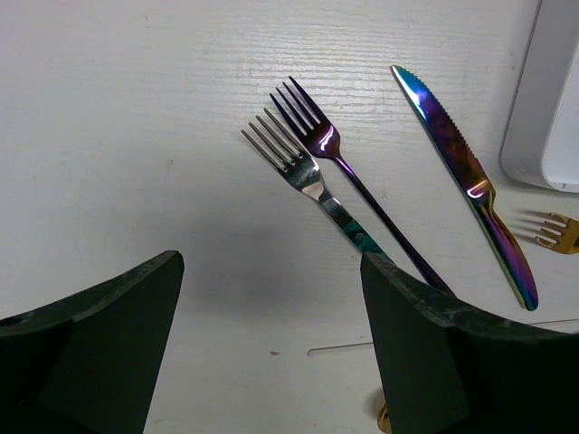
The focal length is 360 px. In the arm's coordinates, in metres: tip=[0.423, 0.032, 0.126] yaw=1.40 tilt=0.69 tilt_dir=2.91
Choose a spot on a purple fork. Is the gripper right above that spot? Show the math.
Purple fork: pixel (318, 135)
Spot straight below the gripper: (269, 213)
Offset right in the image ≈ 0.034 m
Offset up in the image ≈ 0.056 m
Image right, in the arm's axes = (cos(yaw), sin(yaw)) = (cos(1.40), sin(1.40)) = (0.170, 0.985)
Image up, in the arm's axes = (-sin(yaw), cos(yaw)) = (-0.985, 0.170)
Move = offset right × image right + offset up × image up = 0.034 × (0.170, 0.985) + 0.056 × (-0.985, 0.170) = (-0.049, 0.043) m
Goal = tip + move = (0.423, 0.032) + (-0.049, 0.043) = (0.374, 0.075) m
Length of the move = √((-0.049)² + 0.043²) = 0.065 m
Lined up (within 0.02 m)? 0.065 ≥ 0.02, so no
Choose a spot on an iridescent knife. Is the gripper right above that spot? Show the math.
Iridescent knife: pixel (465, 167)
Spot straight below the gripper: (269, 213)
Offset right in the image ≈ 0.139 m
Offset up in the image ≈ 0.034 m
Image right, in the arm's axes = (cos(yaw), sin(yaw)) = (cos(1.40), sin(1.40)) = (0.170, 0.985)
Image up, in the arm's axes = (-sin(yaw), cos(yaw)) = (-0.985, 0.170)
Move = offset right × image right + offset up × image up = 0.139 × (0.170, 0.985) + 0.034 × (-0.985, 0.170) = (-0.010, 0.143) m
Goal = tip + move = (0.423, 0.032) + (-0.010, 0.143) = (0.413, 0.175) m
Length of the move = √((-0.010)² + 0.143²) = 0.143 m
Lined up (within 0.02 m)? 0.143 ≥ 0.02, so no
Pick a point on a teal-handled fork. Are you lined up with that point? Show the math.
Teal-handled fork: pixel (292, 162)
Spot straight below the gripper: (269, 213)
Offset right in the image ≈ 0.016 m
Offset up in the image ≈ 0.037 m
Image right, in the arm's axes = (cos(yaw), sin(yaw)) = (cos(1.40), sin(1.40)) = (0.170, 0.985)
Image up, in the arm's axes = (-sin(yaw), cos(yaw)) = (-0.985, 0.170)
Move = offset right × image right + offset up × image up = 0.016 × (0.170, 0.985) + 0.037 × (-0.985, 0.170) = (-0.034, 0.022) m
Goal = tip + move = (0.423, 0.032) + (-0.034, 0.022) = (0.389, 0.054) m
Length of the move = √((-0.034)² + 0.022²) = 0.040 m
Lined up (within 0.02 m)? 0.040 ≥ 0.02, so no
